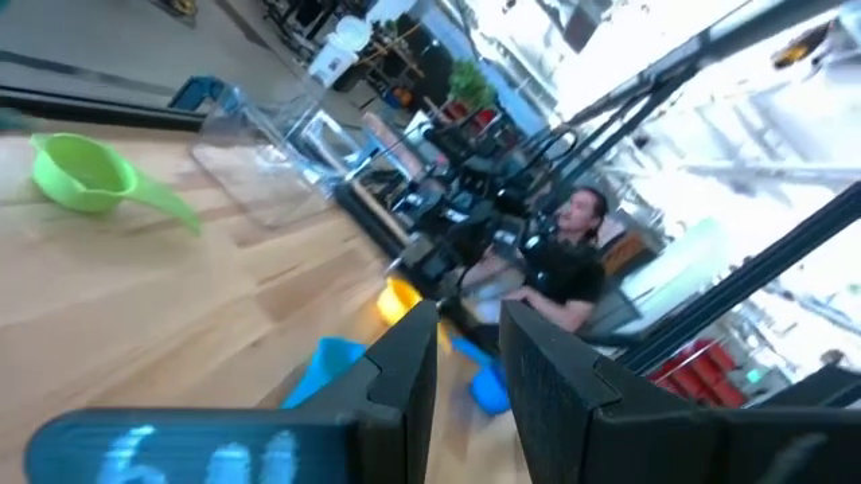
Operator: Hey, is the green cup at [88, 179] within 800 mm of your fingertips right now?
Robot: Yes.
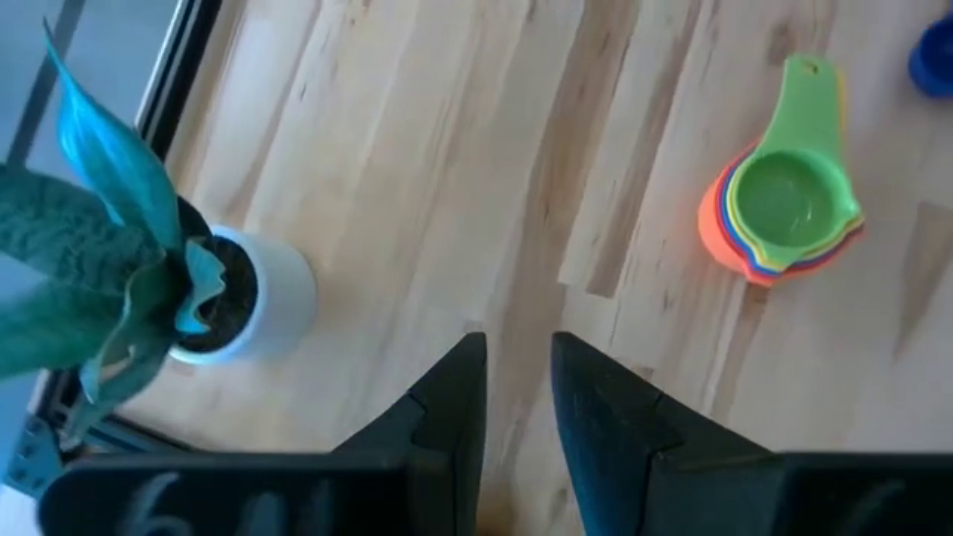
Operator: Hey, is the green measuring cup at [795, 207] within 100 mm of your fingertips right now?
Robot: No.
